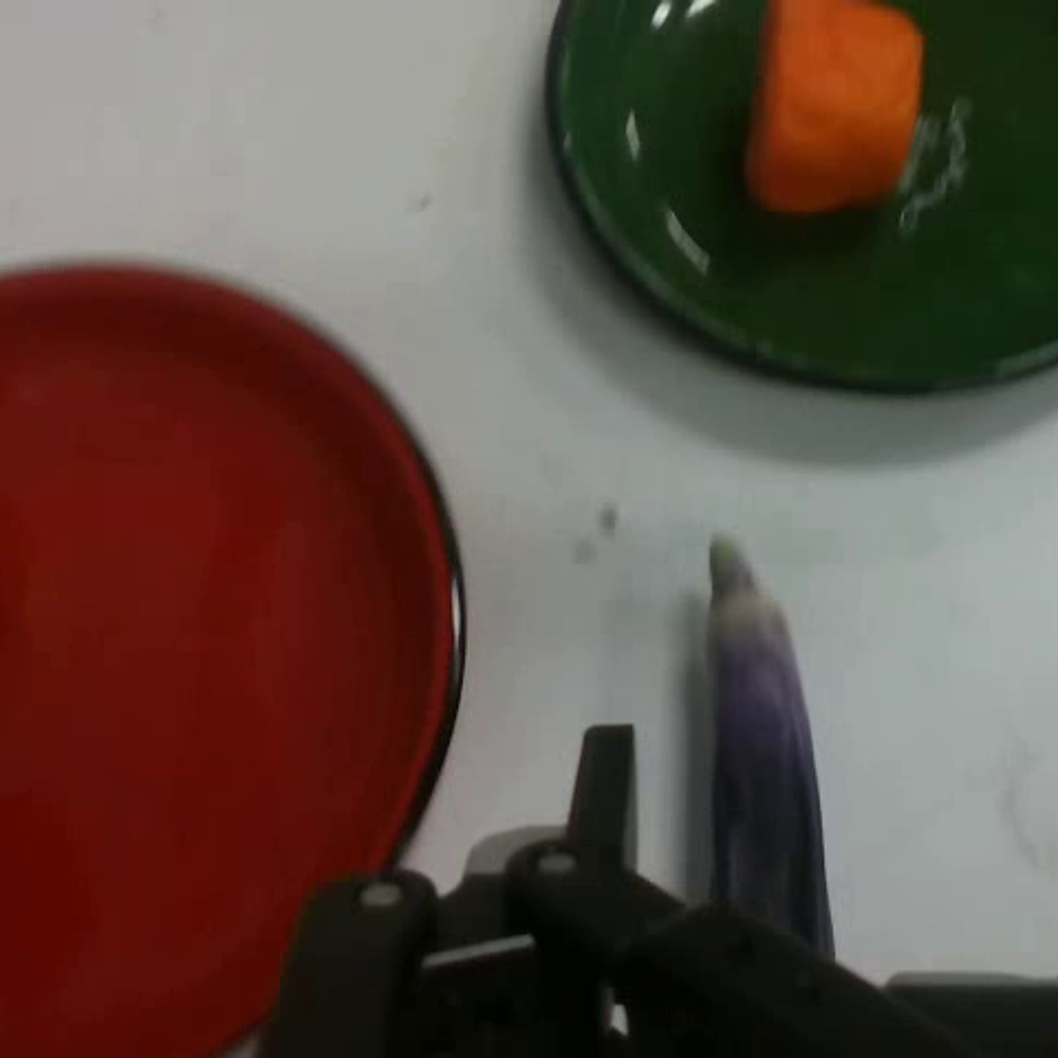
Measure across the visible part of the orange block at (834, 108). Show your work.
Real size ≈ 4.9 cm
Edge pixels: (756, 98), (918, 119)
Apparent size = √((918 − 756)² + (119 − 98)²) = 163 px
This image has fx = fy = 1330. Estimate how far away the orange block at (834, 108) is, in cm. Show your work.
Distance from the camera = focal length × real size / apparent size = 1330 × 4.9 / 163 = 40.0 cm
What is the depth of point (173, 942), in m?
0.369
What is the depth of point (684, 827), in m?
0.381
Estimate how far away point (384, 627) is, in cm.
39.7
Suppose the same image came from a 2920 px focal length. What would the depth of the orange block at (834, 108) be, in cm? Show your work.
Distance from the camera = focal length × real size / apparent size = 2920 × 4.9 / 163 = 87.8 cm
